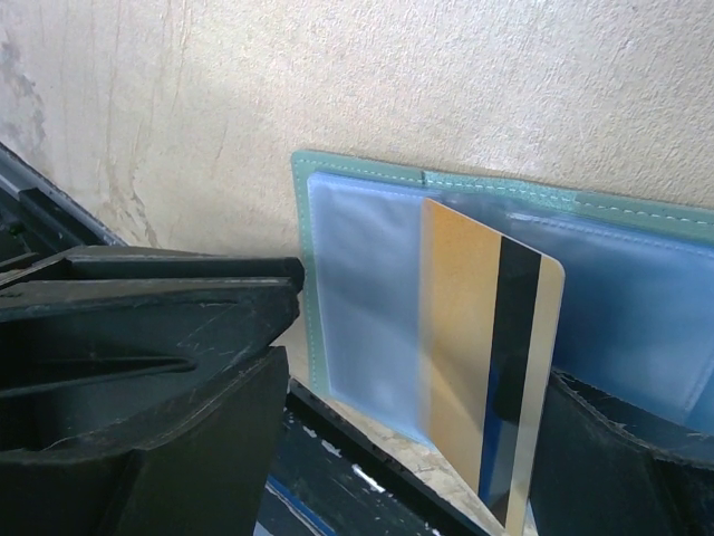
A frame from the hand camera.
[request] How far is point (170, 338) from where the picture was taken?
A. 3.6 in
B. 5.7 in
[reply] B
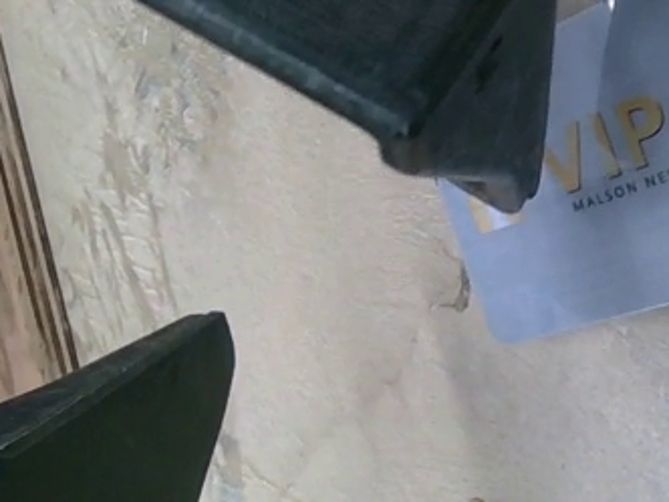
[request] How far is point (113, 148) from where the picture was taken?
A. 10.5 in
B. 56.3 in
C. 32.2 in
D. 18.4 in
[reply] A
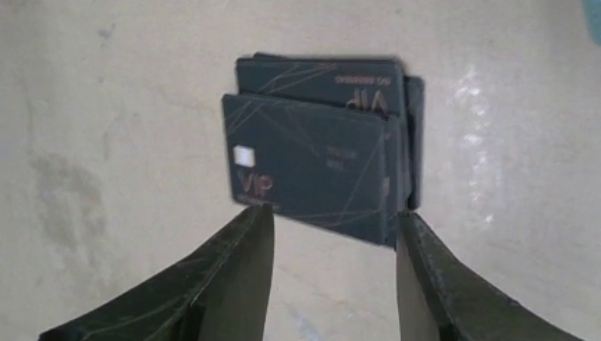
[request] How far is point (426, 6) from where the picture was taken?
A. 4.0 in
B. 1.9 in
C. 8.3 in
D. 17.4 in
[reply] C
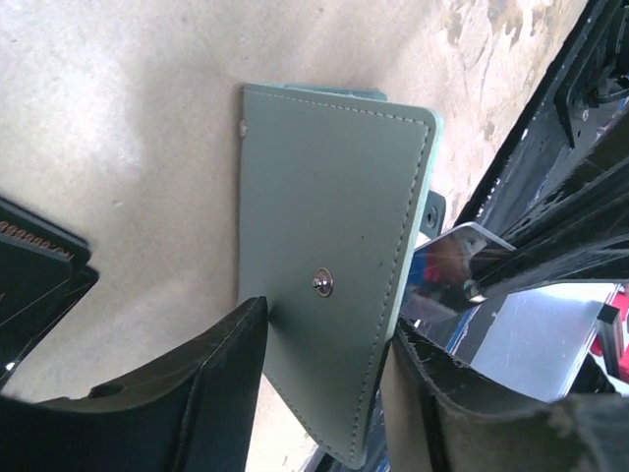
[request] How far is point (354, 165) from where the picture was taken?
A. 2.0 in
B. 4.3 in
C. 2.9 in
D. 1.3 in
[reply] B
